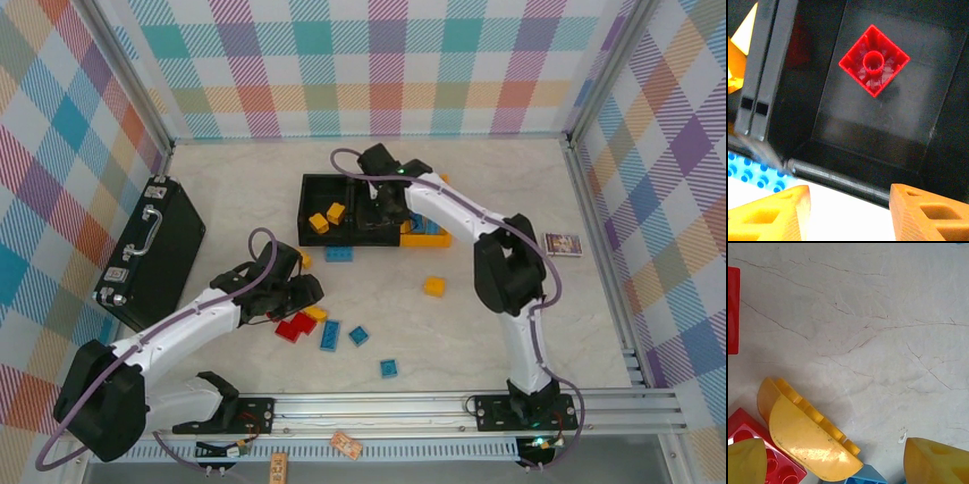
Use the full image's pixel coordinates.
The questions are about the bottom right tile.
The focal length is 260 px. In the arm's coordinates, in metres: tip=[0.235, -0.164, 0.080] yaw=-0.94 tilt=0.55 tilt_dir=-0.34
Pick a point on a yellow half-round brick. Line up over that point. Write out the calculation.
Yellow half-round brick: at (811, 434)
Spot straight below the gripper: (802, 420)
Error right in the image ≈ 0.005 m
Error up in the image ≈ -0.007 m
Image right, in the arm's axes = (cos(yaw), sin(yaw)) = (cos(-0.94), sin(-0.94)) = (0.590, -0.808)
Image up, in the arm's axes = (-sin(yaw), cos(yaw)) = (0.808, 0.590)
Move = error right × image right + error up × image up = 0.005 × (0.590, -0.808) + (-0.007) × (0.808, 0.590) = (-0.003, -0.008) m
Target = tip + move = (0.235, -0.164) + (-0.003, -0.008) = (0.232, -0.172) m
Distance to move = √((-0.003)² + (-0.008)²) = 0.009 m
Lined up already (within 0.02 m)? 0.009 < 0.02, so yes
